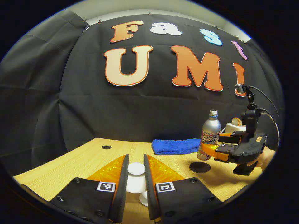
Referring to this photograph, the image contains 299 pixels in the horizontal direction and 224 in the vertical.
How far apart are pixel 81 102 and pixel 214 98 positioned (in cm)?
87.1

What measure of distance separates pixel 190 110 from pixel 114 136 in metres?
0.524

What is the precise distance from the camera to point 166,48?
52.0 cm

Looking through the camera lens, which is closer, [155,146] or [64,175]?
[64,175]

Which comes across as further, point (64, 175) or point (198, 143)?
point (198, 143)

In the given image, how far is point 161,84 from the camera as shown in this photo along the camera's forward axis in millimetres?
561

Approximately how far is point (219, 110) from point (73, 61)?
3.629ft

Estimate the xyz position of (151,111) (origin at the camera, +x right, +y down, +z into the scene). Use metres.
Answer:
(0.014, -0.001, 0.593)

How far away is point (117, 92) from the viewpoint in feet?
1.887

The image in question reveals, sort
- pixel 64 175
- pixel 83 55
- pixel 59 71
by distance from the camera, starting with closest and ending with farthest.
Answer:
pixel 64 175, pixel 59 71, pixel 83 55

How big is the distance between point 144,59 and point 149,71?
97mm

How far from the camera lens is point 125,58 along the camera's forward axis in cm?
54.6

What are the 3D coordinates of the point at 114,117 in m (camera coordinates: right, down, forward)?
(-0.218, 0.039, 0.601)

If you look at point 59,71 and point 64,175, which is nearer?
point 64,175

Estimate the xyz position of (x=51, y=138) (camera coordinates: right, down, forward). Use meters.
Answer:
(-0.620, 0.197, 0.380)

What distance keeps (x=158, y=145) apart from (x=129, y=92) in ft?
1.267

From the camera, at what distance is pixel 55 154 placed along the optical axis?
1.267 feet

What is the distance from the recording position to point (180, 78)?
21.24 inches

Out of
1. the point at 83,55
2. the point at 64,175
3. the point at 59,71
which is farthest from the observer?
the point at 83,55

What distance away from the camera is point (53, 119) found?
0.427 m

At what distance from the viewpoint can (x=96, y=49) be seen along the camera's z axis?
52.9 centimetres

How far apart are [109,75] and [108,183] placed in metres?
0.646

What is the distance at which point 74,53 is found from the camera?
478 mm
